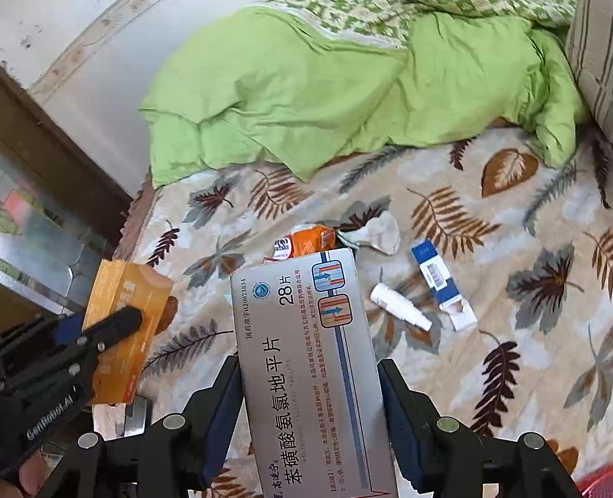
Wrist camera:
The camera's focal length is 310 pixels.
Query: how far is the silver tablet carton near x=314, y=387 from the point at x=443, y=60 in real life
Use mm. Format: JSON
Result: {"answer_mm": 651}
Query: What depth would a depth sensor at the camera report for the silver tablet carton near x=314, y=387, in mm? Format: JSON
Result: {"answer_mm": 98}
Query: In this picture, how far from the camera is the point at x=172, y=299, in mm? Format: JSON
Result: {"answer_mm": 571}
Query: what is distance of the point at x=61, y=394 to the camera
Use mm. Format: JSON
Result: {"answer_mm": 97}
